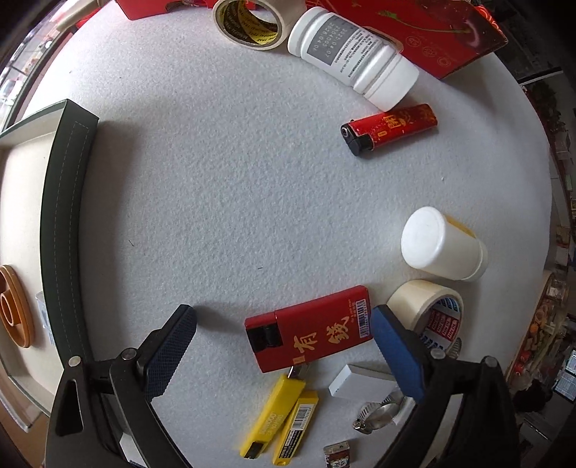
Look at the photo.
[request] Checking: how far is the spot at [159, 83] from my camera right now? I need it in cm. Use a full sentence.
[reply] In this image, the depth of the spot at [159, 83] is roughly 9.6 centimeters.
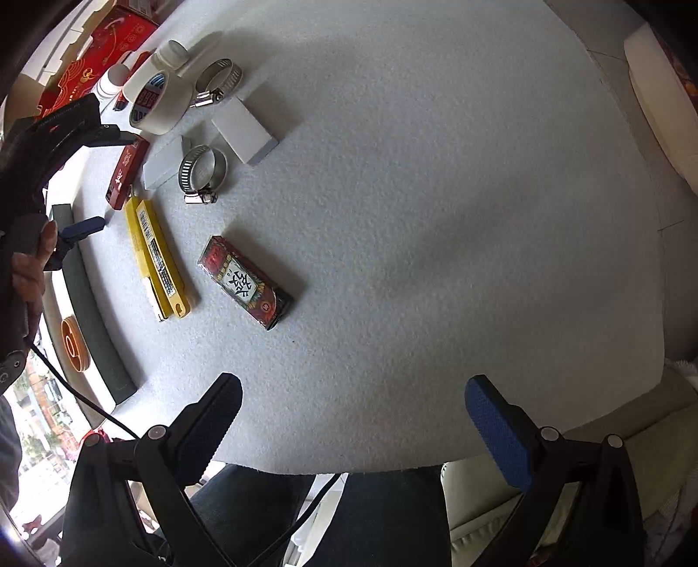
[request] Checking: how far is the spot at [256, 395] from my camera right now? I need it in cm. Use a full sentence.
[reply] In this image, the depth of the spot at [256, 395] is roughly 19.1 centimeters.
